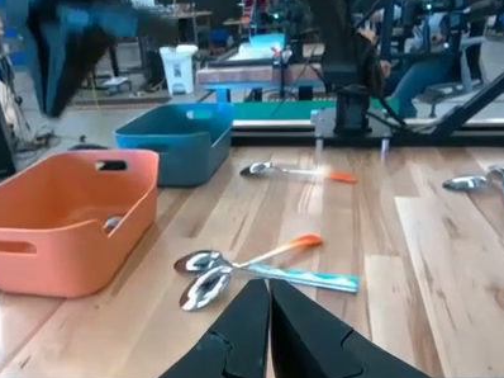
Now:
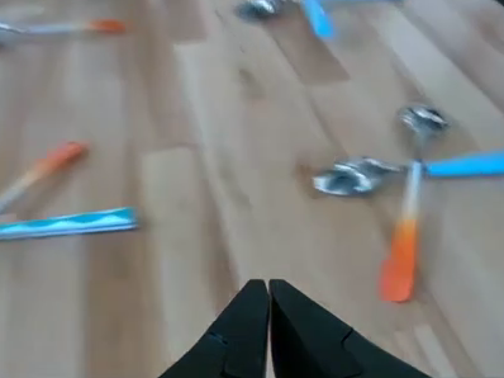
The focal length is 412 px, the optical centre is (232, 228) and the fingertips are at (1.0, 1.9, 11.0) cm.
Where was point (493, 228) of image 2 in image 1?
out of view
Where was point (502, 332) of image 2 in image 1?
out of view
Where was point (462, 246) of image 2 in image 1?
out of view
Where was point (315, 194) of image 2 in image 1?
out of view
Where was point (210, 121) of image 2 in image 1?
[419, 245]
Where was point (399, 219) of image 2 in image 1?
out of view
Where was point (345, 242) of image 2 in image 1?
out of view
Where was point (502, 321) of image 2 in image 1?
out of view
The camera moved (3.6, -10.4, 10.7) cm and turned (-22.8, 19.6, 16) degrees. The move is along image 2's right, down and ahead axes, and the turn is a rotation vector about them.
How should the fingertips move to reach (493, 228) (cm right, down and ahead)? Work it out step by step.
Match in image 1: out of view, so can't triangulate
Estimated depth ≈ 24.1 cm
Right of the camera ≈ 15.5 cm
Down from the camera ≈ 0.0 cm
From the fingertips = (right, down, depth) − fingertips = (15.5, 0.0, 24.1) − (1.0, 1.9, 11.0) = (14.5, -1.9, 13.1) cm
Would the fingertips close on that exact spot? no
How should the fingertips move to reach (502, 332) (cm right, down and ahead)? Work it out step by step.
Match in image 1: out of view, so can't triangulate
Estimated depth ≈ 20.3 cm
Right of the camera ≈ 13.5 cm
Down from the camera ≈ 5.2 cm
From the fingertips = (right, down, depth) − fingertips = (13.5, 5.2, 20.3) − (1.0, 1.9, 11.0) = (12.5, 3.3, 9.3) cm
Would the fingertips close on that exact spot? no
